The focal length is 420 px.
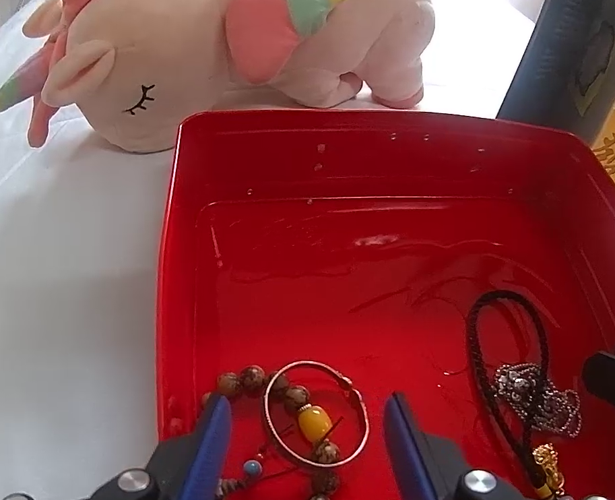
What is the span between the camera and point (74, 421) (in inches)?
6.33

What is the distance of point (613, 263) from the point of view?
205 mm

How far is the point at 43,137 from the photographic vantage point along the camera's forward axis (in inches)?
8.69

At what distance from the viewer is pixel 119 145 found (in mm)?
268

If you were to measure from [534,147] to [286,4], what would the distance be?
0.175 m

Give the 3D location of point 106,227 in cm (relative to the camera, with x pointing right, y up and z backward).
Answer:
(-12.2, 1.7, -23.2)

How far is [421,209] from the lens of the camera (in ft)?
0.855

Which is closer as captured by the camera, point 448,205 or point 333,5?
point 333,5

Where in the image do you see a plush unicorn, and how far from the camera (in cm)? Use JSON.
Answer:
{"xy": [238, 28], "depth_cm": 20.5}

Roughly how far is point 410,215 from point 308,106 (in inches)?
4.97

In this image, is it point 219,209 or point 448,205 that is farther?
point 448,205

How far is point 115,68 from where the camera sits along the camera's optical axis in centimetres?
19.4

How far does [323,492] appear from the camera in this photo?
149 millimetres

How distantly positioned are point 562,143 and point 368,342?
18.5 centimetres

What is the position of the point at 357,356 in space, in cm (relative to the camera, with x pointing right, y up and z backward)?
(2.4, -5.1, -19.5)

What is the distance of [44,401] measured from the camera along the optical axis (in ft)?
0.539

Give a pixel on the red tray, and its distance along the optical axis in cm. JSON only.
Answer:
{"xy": [372, 159], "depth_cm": 23.7}

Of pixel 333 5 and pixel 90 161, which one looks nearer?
pixel 333 5

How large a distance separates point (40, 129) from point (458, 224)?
27.6 centimetres
